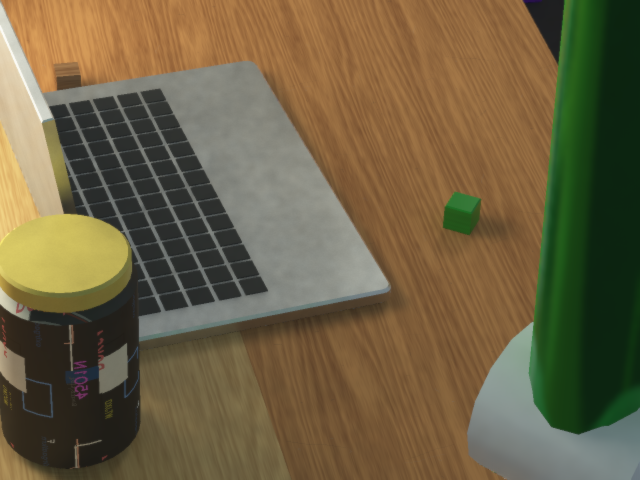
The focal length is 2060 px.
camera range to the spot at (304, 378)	1.36 meters
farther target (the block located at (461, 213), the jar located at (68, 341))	the block
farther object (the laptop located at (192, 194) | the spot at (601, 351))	the laptop located at (192, 194)
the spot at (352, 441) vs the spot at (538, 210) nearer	the spot at (352, 441)
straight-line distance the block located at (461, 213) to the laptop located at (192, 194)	0.20 meters
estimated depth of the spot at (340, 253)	1.45 meters
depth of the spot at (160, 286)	1.41 meters
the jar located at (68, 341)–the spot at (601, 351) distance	0.34 meters
